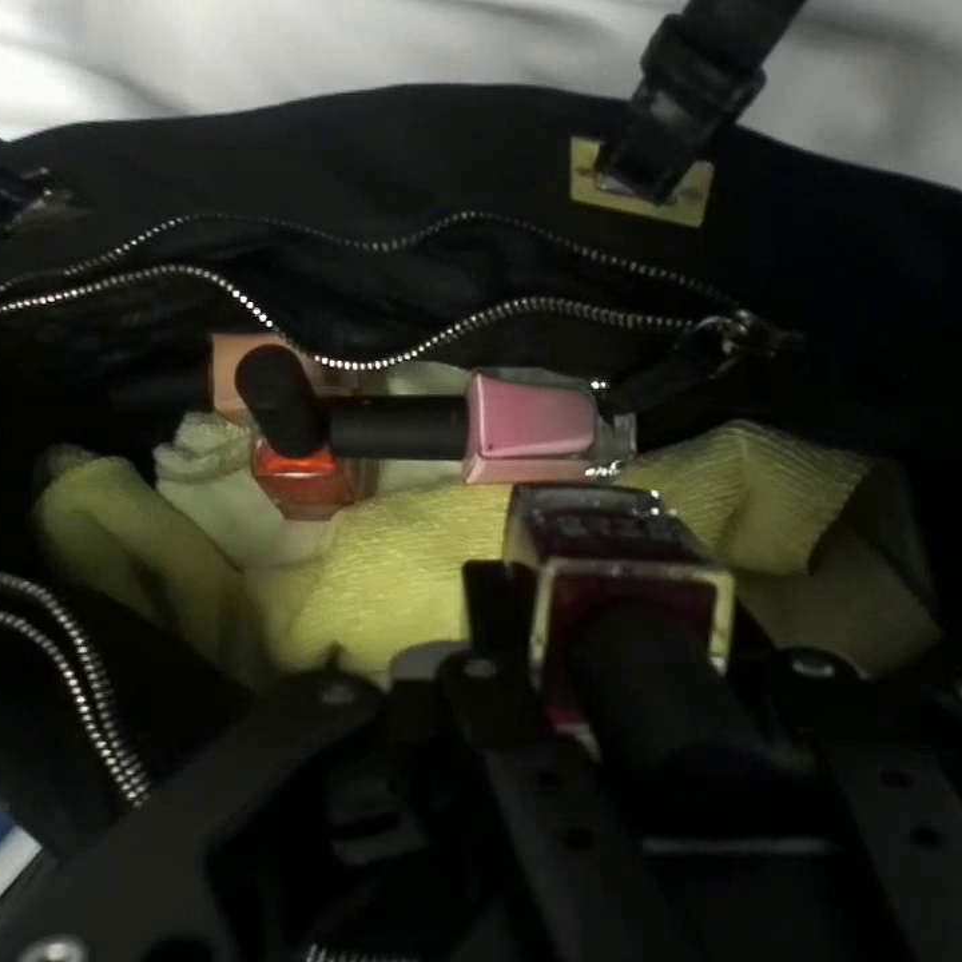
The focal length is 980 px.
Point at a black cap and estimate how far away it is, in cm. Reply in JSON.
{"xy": [274, 385], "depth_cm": 24.0}
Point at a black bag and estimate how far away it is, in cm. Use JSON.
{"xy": [357, 215], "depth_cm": 21.6}
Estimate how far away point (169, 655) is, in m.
0.237
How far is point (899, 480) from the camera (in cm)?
23.9
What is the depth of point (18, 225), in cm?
21.3
